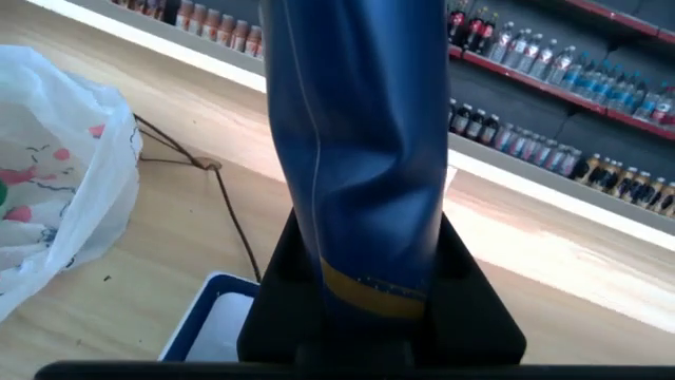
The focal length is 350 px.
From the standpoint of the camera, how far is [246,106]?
605 millimetres

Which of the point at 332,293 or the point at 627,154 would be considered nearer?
the point at 332,293

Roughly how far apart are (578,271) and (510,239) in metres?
0.137

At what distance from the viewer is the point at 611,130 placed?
1.925m

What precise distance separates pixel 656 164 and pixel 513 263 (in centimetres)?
201.8

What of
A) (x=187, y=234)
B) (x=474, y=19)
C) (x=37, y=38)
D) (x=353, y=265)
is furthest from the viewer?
(x=474, y=19)

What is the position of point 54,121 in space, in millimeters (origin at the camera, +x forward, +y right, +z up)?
(395, -324, 77)

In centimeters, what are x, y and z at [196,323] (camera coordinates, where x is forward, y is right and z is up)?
(23.9, -9.7, -9.2)

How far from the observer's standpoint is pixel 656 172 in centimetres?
198.5

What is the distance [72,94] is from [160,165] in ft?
0.579

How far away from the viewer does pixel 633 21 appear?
1.621m

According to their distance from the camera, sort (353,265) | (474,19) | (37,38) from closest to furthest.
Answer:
(353,265) → (37,38) → (474,19)

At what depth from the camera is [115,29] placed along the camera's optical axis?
1.627 feet

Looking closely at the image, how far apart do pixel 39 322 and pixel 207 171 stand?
0.329 metres

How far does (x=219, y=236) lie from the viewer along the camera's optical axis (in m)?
0.446

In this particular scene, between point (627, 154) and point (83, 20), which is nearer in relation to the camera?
point (83, 20)

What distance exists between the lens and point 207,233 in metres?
0.442

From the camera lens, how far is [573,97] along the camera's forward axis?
1765mm

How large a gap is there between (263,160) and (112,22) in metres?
0.298

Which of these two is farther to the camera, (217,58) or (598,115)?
(598,115)

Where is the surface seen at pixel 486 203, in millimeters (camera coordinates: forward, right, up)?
(586, 250, -23)

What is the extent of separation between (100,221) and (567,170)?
2.089 metres

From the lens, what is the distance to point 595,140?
1.966m
